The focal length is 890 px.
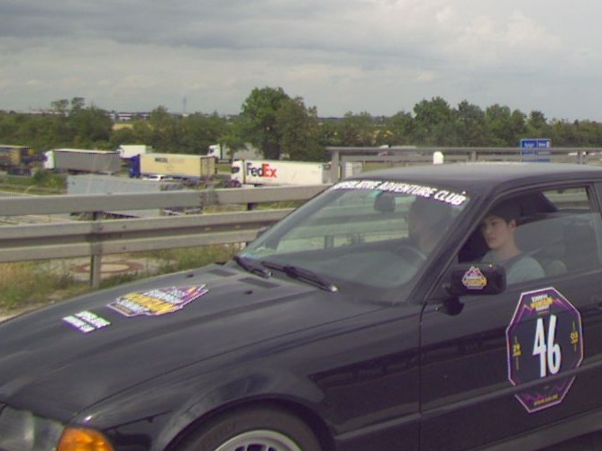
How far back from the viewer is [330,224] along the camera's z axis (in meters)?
4.77

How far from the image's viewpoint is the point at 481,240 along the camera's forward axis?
483cm

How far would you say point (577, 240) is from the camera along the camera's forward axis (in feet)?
17.2

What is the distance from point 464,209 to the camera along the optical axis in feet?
16.0

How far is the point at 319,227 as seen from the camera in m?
4.70

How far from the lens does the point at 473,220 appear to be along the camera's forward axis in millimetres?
5391

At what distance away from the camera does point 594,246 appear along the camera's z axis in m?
5.03
